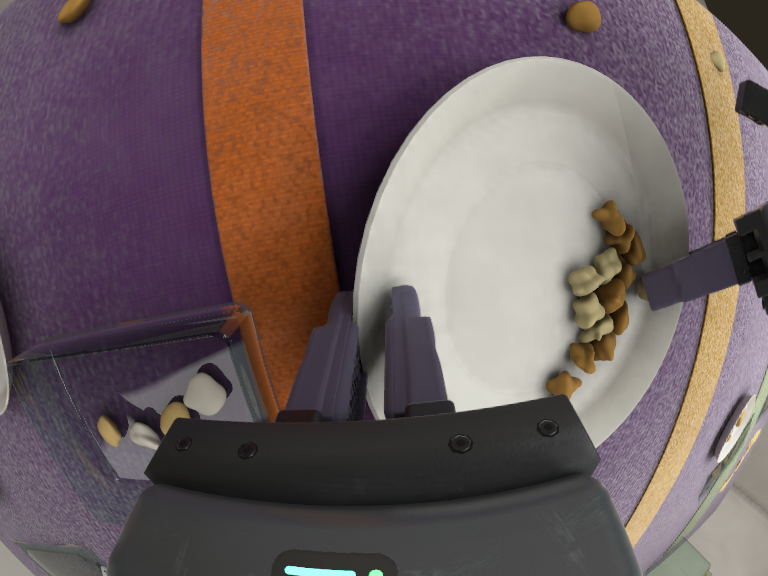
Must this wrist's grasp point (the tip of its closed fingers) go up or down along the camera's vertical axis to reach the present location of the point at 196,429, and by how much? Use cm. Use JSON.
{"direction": "down", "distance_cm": 2.1}

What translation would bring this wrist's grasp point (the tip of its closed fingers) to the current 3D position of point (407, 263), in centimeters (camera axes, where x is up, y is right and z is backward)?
(2.4, 1.4, -0.4)

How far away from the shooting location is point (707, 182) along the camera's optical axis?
0.220 m

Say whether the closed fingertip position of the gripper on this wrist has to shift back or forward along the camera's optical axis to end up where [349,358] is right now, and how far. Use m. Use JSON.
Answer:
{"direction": "back", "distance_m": 0.050}

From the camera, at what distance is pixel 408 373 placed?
9.1cm

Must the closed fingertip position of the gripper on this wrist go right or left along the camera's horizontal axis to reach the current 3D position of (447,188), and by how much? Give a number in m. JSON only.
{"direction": "right", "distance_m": 0.034}

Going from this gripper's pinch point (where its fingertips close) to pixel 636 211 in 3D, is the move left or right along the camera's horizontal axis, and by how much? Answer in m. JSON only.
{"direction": "right", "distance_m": 0.191}

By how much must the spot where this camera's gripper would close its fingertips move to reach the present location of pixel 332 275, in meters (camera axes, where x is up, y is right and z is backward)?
(0.019, -0.025, -0.020)

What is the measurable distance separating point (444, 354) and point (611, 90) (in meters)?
0.186

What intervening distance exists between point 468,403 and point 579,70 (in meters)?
0.203

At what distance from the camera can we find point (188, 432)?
6.4 centimetres

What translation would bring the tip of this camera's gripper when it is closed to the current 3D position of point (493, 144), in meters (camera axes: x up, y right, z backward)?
(0.088, 0.060, -0.002)

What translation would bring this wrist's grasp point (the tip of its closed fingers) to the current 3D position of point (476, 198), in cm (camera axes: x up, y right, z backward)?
(6.0, 5.2, -1.3)

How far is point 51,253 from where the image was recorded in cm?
13.9

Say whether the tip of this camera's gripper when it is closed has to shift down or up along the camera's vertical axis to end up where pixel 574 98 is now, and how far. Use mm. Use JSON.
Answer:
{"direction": "up", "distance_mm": 121}

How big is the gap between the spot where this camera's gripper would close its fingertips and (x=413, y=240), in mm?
39

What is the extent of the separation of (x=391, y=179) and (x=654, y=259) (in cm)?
22.7

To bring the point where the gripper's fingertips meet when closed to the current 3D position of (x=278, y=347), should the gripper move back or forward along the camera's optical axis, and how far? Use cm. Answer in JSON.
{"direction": "forward", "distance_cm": 2.5}

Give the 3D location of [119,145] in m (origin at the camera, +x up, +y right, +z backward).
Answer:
(0.084, -0.155, -0.136)

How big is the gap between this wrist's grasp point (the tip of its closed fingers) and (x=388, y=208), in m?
0.052
